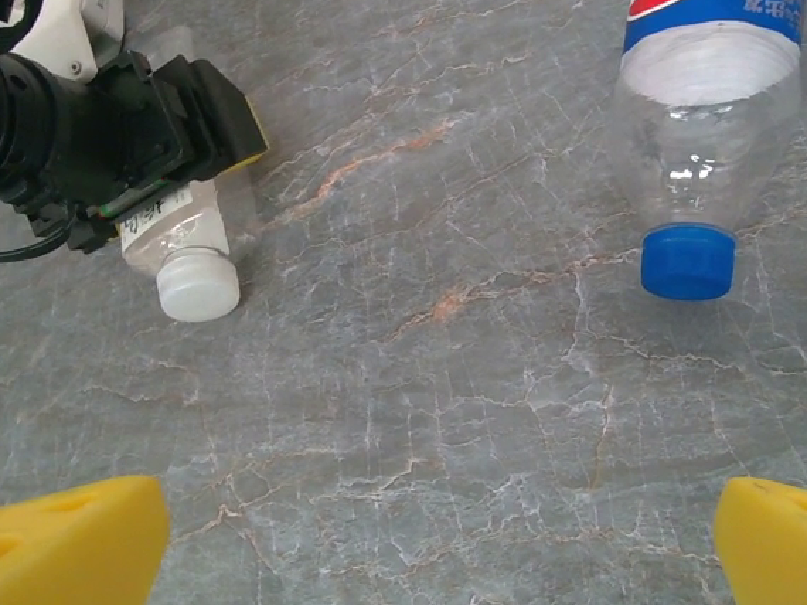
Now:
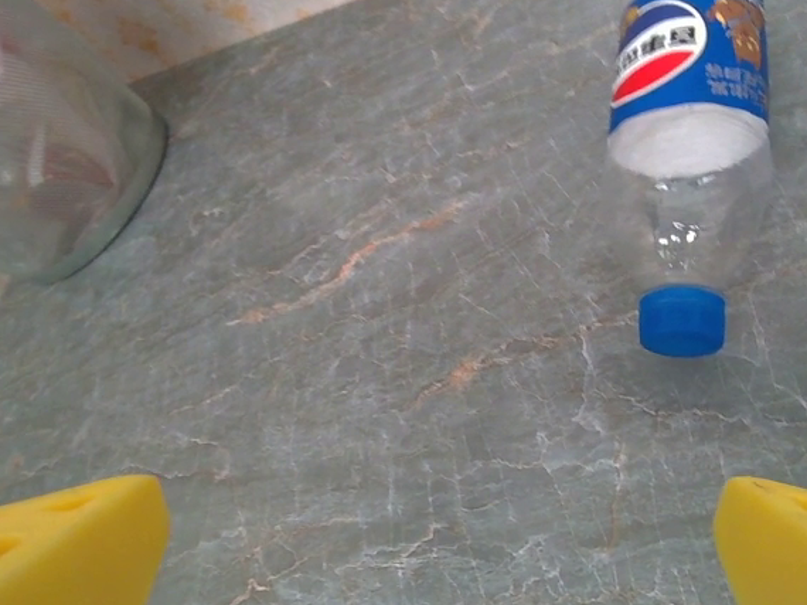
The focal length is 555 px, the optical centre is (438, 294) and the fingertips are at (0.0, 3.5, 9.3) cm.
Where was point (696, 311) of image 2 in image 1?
[706, 253]
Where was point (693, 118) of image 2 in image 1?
[720, 37]
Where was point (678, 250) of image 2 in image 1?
[689, 186]
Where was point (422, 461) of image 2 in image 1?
[402, 394]
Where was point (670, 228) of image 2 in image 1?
[683, 162]
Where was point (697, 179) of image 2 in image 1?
[717, 108]
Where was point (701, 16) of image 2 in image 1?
out of view
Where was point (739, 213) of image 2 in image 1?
[757, 148]
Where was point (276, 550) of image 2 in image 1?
[249, 478]
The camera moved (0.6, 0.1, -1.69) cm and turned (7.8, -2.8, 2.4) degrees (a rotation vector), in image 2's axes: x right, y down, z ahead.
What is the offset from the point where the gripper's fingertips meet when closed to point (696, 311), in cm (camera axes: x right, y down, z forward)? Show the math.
Match in image 1: (706, 253)
Lens distortion: small
Corrected for the turn = (706, 253) rotated by (-7.8, 2.8, -2.4) degrees = (739, 317)
Parallax in x = 739 - 696 = 43 px
Pixels from centre = 739 - 438 = 301 px
Depth = (focal length * move right - pixels from centre * move ahead) / parallax = (555 * 0.6 - 301 * (-1.69)) / 43 = (333 - (-508.69)) / 43 = 841.69 / 43 = 19.6 cm
Right of the camera = (x - centre x) * depth / focal length = (696 - 438) * 19.6 / 555 = 9.1 cm
Down from the camera = (y - centre y) * depth / focal length = (311 - 294) * 19.6 / 555 = 0.6 cm
From the fingertips = (right, down, depth) - fingertips = (9.1, 0.6, 19.6) - (0.0, 3.5, 9.3) = (9.1, -2.9, 10.3) cm
Would closing now pinch that exact spot? no
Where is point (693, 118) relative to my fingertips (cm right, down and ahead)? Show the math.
Match in image 1: (720, 37)
Lens distortion: small
Corrected for the turn = (720, 37) rotated by (-7.8, 2.8, -2.4) degrees = (730, 107)
Parallax in x = 730 - 693 = 37 px
Pixels from centre = 730 - 438 = 292 px
Depth = (focal length * move right - pixels from centre * move ahead) / parallax = (555 * 0.6 - 292 * (-1.69)) / 37 = (333 - (-493.48)) / 37 = 826.48 / 37 = 22.3 cm
Right of the camera = (x - centre x) * depth / focal length = (693 - 438) * 22.3 / 555 = 10.2 cm
Down from the camera = (y - centre y) * depth / focal length = (118 - 294) * 22.3 / 555 = -7.1 cm
From the fingertips = (right, down, depth) - fingertips = (10.2, -7.1, 22.3) - (0.0, 3.5, 9.3) = (10.2, -10.6, 13.0) cm
Would closing now pinch that exact spot? no
